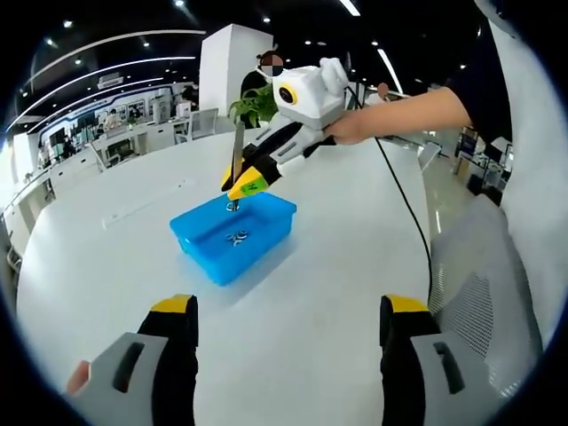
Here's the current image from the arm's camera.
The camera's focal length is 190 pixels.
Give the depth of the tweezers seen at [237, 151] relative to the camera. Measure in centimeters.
19.7
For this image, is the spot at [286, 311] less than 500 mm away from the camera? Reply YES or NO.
YES
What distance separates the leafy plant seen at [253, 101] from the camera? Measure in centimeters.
62.2
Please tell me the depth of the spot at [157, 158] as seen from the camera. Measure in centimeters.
68.2
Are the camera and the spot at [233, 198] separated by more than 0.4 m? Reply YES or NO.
NO
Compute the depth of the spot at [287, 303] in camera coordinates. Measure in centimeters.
20.7
